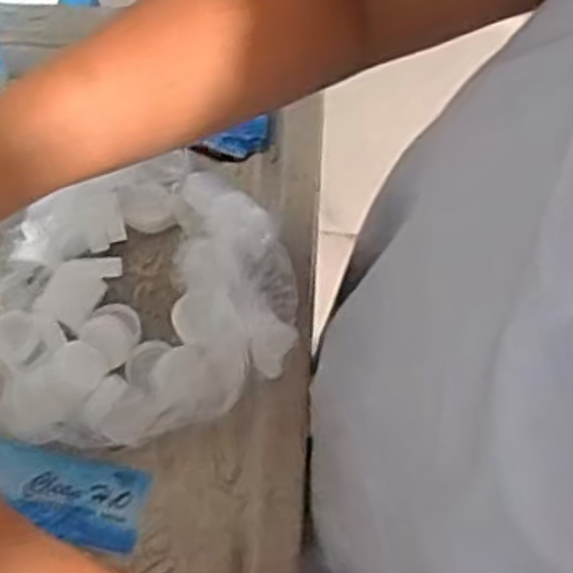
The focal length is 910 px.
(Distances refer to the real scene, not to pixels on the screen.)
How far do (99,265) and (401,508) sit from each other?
259 millimetres

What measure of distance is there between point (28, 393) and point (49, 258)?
0.083m

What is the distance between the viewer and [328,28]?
1.285ft

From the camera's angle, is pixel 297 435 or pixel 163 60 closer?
pixel 163 60

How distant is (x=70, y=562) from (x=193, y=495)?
0.129 metres

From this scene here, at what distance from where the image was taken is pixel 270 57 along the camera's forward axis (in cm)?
39.0

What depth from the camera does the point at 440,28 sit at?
41.3 cm

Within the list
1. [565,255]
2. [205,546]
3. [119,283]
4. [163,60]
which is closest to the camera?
[565,255]

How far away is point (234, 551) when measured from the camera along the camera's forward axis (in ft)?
1.597

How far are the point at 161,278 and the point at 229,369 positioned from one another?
88 millimetres

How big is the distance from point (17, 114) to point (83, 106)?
2.8 centimetres

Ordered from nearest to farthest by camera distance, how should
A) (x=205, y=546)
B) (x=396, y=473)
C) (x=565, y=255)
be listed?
(x=565, y=255) → (x=396, y=473) → (x=205, y=546)

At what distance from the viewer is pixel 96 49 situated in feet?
1.241

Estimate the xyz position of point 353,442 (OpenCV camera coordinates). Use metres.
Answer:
(0.027, 0.066, 0.395)

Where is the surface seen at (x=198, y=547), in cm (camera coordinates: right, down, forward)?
(-4.7, 13.9, 48.7)

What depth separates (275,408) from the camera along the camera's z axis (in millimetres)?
515

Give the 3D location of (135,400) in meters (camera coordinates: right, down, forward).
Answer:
(-0.083, 0.063, 0.496)

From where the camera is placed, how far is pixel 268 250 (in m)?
0.542

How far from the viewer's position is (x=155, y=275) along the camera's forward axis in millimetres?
553

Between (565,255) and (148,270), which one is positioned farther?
(148,270)

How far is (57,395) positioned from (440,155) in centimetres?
25.5

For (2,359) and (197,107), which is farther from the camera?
(2,359)

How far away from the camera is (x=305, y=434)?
20.45 inches
